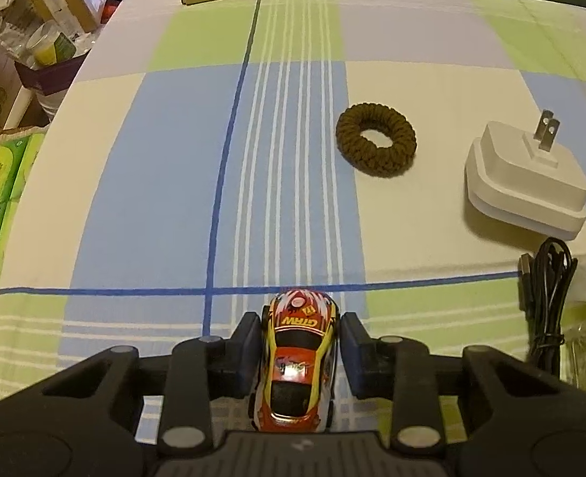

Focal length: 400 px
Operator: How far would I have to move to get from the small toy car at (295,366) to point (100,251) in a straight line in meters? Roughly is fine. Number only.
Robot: 0.12
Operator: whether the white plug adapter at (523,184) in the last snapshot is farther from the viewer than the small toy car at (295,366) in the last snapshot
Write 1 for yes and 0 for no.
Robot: 1
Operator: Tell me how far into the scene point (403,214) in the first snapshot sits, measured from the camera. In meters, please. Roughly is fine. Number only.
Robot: 0.20
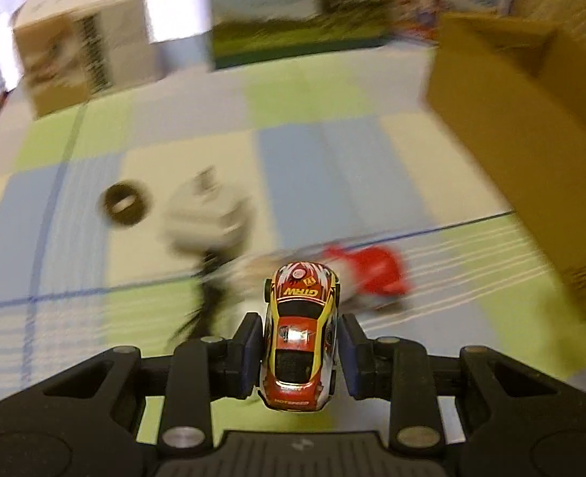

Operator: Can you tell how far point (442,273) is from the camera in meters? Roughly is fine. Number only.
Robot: 0.32
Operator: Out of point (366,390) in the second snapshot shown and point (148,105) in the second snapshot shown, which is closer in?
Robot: point (366,390) in the second snapshot shown
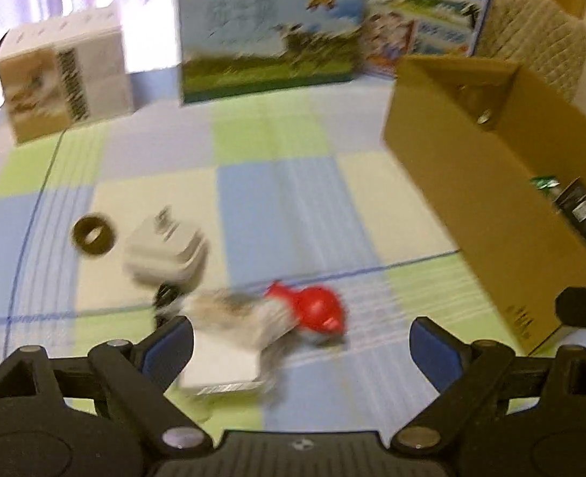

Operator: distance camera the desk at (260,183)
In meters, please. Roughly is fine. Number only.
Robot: 0.45
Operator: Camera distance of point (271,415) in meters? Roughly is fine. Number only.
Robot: 0.28
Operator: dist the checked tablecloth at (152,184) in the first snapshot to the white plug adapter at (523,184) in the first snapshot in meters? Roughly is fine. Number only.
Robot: 0.19
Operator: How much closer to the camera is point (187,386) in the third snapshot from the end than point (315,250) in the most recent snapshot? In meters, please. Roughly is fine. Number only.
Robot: 0.31
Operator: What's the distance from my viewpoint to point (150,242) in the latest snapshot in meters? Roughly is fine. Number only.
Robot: 0.33
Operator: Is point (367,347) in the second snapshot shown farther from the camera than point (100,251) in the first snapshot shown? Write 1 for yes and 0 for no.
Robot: 0
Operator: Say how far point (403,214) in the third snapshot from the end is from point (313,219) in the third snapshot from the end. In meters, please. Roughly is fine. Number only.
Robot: 0.05
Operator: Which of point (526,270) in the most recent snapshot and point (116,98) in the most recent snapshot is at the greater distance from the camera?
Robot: point (116,98) in the most recent snapshot
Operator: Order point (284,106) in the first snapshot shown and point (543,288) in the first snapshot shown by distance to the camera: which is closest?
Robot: point (543,288) in the first snapshot shown
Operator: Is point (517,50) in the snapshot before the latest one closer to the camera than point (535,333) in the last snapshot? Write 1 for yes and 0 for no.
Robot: 0
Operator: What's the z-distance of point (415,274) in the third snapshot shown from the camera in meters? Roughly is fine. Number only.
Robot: 0.38
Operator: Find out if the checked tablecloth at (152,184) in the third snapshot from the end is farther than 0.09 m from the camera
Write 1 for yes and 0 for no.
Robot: 1
